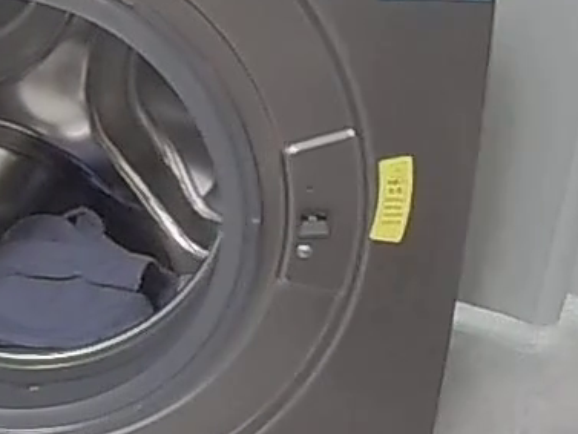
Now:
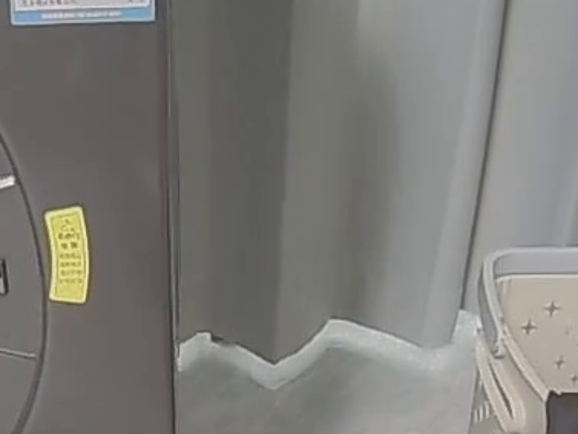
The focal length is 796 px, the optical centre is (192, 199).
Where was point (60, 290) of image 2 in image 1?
[380, 231]
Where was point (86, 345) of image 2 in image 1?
[389, 284]
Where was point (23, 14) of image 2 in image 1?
out of view
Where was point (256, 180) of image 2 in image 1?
hidden
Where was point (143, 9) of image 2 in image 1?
out of view
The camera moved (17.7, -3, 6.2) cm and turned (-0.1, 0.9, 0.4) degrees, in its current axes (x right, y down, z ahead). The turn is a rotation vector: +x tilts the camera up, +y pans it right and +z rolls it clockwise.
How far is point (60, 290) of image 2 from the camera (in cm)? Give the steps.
Match in image 1: (380, 231)
Lens distortion: small
Without the rotation = (380, 231) rotated by (0.1, -0.9, -0.4) degrees = (367, 228)
Shift in x = 367 - 60 = 307 px
Pixels from centre = 367 - 192 = 175 px
Depth = (focal length * move right - pixels from centre * move ahead) / shift = (796 * 17.7 - 175 * 6.2) / 307 = (14089.2 - 1085) / 307 = 13004.2 / 307 = 42.4 cm
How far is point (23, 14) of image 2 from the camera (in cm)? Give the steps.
Match in image 1: out of view, so can't triangulate
Depth ~ 36.3 cm
